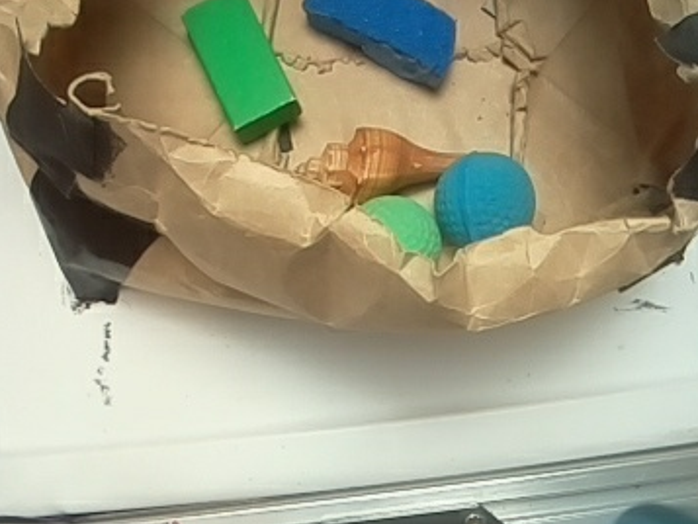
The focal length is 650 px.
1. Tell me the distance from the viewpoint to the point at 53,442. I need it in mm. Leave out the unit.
271
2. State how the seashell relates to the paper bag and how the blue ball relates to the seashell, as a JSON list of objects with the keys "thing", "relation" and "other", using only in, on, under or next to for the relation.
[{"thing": "seashell", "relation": "in", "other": "paper bag"}, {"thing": "blue ball", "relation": "next to", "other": "seashell"}]
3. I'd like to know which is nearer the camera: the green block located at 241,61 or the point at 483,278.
point at 483,278
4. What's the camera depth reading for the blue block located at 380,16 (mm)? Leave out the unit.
283
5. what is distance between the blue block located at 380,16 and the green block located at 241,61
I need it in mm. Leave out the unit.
62
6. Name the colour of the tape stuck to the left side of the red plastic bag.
Black, but the bag is brown paper.
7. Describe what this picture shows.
An open, crumpled brown paper bag with black tape on it sits on a white surface, holding a green block, a blue block, a seashell, and a green and a blue ball.
